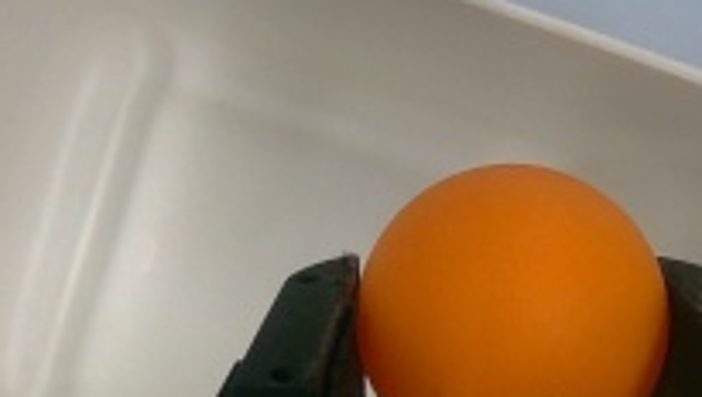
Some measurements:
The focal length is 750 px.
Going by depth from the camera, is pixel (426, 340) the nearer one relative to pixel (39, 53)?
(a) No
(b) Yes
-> b
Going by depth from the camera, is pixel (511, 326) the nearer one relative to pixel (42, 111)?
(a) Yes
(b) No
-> a
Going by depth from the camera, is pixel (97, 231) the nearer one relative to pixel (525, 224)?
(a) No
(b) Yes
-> a
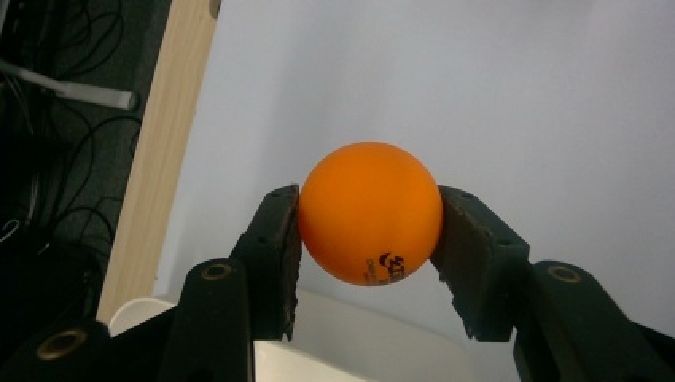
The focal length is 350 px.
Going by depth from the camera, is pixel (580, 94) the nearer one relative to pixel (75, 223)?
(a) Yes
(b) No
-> a
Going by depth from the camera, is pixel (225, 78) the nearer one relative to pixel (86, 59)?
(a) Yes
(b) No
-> a
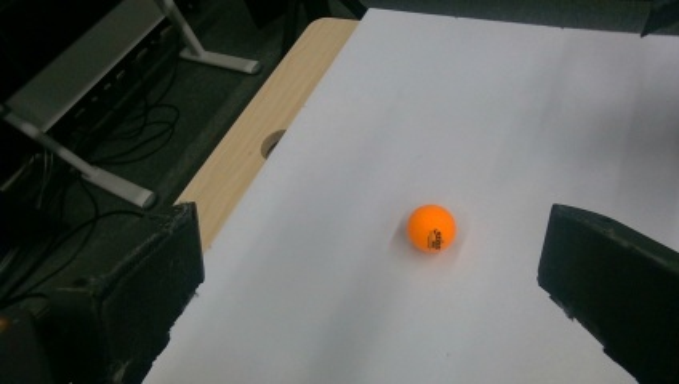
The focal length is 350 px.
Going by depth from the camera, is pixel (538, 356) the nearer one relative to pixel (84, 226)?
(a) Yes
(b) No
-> a
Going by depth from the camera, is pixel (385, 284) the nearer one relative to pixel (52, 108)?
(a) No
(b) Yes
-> b
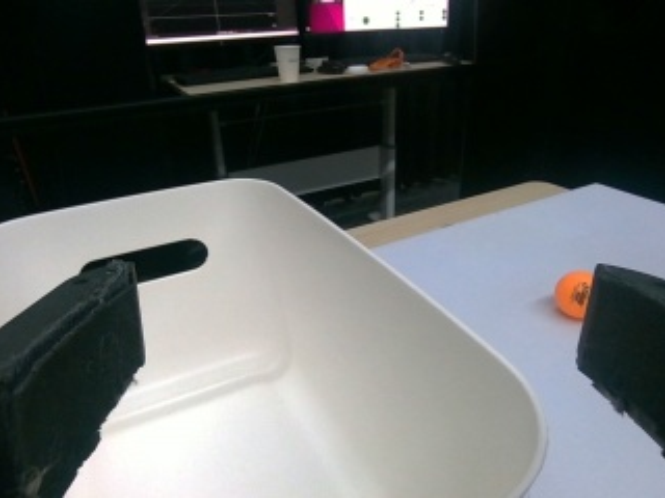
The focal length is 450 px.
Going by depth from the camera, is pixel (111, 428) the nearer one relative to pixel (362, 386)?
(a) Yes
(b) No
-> b
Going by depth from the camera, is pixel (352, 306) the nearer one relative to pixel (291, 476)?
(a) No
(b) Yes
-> b
